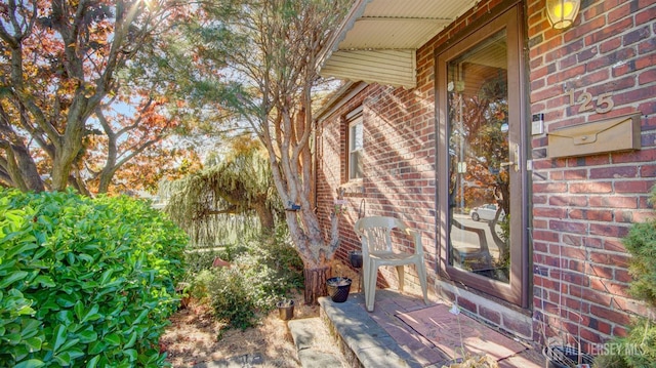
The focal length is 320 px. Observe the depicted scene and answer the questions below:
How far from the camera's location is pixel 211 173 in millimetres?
7270

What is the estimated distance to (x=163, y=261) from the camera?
171 cm

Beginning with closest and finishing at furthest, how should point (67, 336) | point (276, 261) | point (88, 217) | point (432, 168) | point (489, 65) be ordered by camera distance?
point (67, 336) < point (88, 217) < point (489, 65) < point (432, 168) < point (276, 261)

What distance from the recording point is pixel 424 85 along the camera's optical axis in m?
3.45

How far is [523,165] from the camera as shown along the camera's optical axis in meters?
2.32

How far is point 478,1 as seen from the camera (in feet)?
8.84

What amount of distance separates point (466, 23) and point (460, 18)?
11cm

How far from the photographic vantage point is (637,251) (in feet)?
4.50

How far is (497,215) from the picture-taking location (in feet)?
8.68

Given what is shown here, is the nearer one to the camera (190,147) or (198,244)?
(190,147)

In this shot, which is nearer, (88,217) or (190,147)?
(88,217)

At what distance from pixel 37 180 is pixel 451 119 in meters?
6.45

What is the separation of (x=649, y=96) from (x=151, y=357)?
269 cm

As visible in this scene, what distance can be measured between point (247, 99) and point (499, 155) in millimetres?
3115

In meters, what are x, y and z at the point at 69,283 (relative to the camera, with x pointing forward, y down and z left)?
(1.09, 0.34, 0.89)

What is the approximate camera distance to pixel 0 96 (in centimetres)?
441

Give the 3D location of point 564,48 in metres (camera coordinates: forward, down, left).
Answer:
(2.04, -0.87, -1.52)

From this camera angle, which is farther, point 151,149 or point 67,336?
point 151,149

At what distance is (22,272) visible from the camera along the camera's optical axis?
873 millimetres

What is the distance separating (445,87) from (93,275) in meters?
3.09

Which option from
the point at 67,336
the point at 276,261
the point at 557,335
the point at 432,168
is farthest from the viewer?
the point at 276,261

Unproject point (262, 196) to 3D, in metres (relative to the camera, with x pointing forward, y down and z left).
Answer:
(7.54, 0.29, 1.55)

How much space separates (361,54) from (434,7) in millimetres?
969
